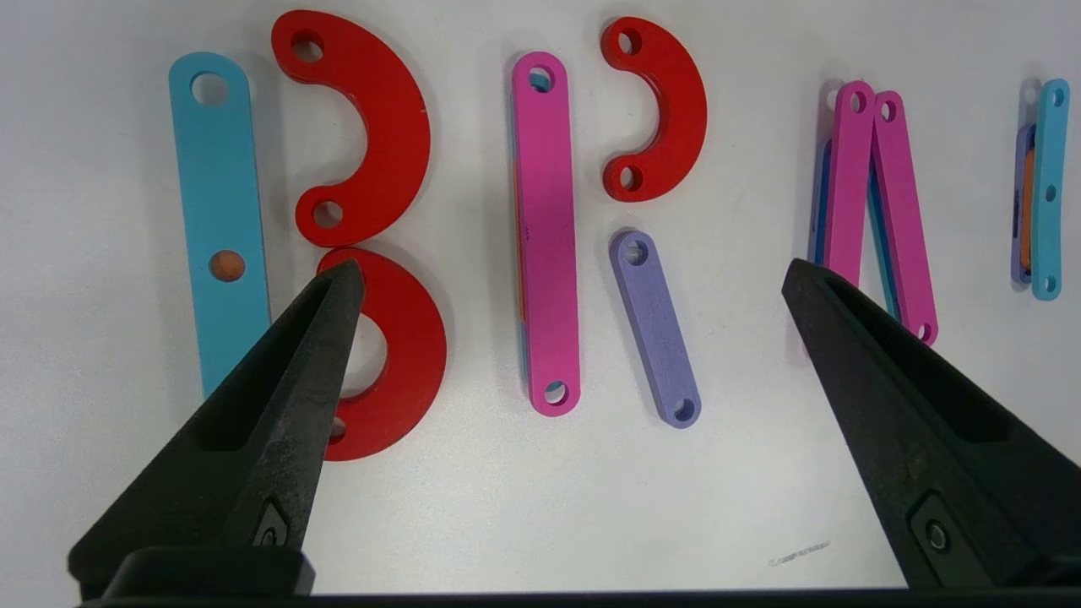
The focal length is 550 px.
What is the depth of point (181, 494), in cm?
6.6
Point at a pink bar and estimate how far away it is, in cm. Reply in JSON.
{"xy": [542, 108], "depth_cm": 19.3}
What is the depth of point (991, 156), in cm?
29.3
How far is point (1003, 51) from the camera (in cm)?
28.6
